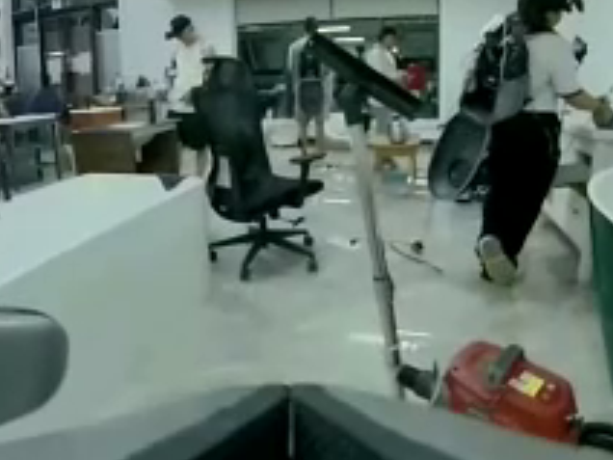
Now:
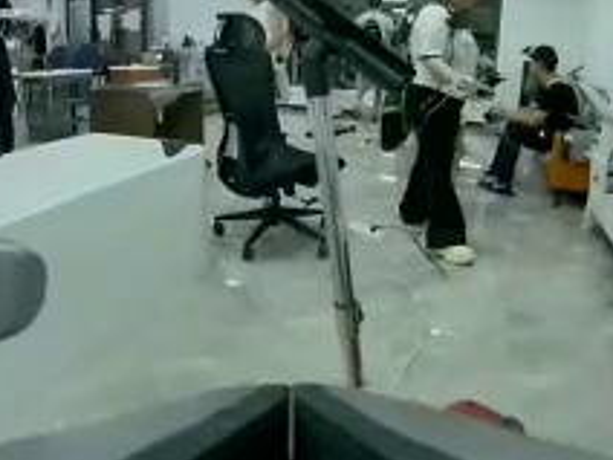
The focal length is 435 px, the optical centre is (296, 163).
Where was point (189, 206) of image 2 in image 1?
[193, 236]
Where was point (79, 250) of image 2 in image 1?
[112, 277]
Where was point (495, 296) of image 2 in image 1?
[471, 287]
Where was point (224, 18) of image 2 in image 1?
[212, 60]
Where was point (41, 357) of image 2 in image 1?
[88, 379]
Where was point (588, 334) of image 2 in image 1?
[554, 308]
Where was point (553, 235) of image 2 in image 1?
hidden
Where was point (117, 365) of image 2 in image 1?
[151, 382]
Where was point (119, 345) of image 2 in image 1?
[148, 365]
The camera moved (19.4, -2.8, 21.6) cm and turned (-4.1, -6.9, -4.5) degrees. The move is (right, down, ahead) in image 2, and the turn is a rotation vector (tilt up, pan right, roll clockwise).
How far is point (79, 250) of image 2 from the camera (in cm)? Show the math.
In image 1: (112, 277)
Lens distortion: too large to triangulate
Depth by eye: about 124.1 cm
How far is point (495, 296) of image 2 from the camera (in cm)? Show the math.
In image 1: (471, 287)
Lens distortion: too large to triangulate
Depth by eye: about 176.5 cm
